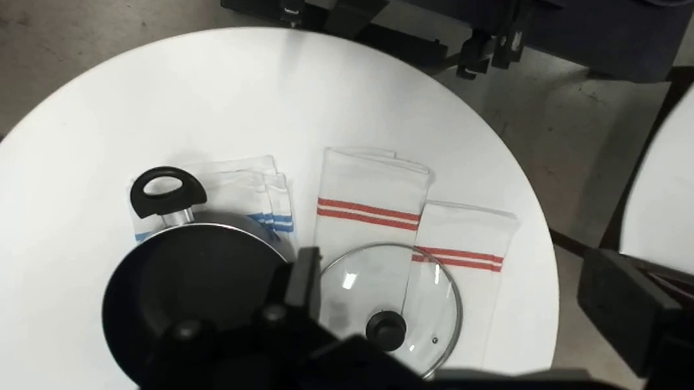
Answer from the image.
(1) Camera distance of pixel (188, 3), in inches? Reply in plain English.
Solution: Relative to the camera, pixel (188, 3) sits at a depth of 53.5 inches.
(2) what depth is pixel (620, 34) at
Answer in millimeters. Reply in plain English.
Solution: The camera is separated from pixel (620, 34) by 491 millimeters.
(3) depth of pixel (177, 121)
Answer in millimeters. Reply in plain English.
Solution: The camera is separated from pixel (177, 121) by 660 millimeters.
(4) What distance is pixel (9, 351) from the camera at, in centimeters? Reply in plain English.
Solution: The depth of pixel (9, 351) is 69.4 centimeters.
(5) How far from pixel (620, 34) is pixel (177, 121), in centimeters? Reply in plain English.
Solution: The estimated distance from pixel (620, 34) to pixel (177, 121) is 54.4 centimeters.
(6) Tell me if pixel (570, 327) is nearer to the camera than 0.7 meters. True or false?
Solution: false
